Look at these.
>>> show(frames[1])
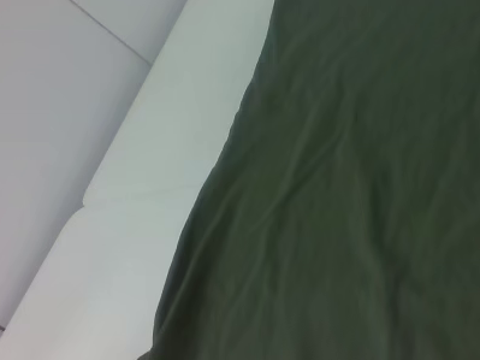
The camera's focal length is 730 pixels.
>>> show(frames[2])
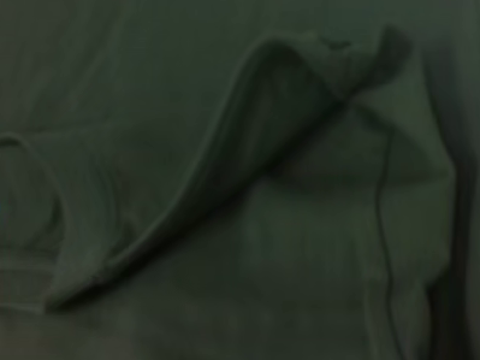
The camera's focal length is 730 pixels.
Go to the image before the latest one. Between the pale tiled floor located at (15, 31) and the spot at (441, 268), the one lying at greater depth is the pale tiled floor located at (15, 31).
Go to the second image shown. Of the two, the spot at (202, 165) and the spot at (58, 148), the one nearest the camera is the spot at (202, 165).
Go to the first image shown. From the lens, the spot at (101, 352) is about 0.638 meters away.
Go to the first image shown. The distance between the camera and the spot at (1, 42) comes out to 0.875 meters.
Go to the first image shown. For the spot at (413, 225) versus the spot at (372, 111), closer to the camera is the spot at (413, 225).
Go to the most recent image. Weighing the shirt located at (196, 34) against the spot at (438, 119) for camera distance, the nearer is the spot at (438, 119).
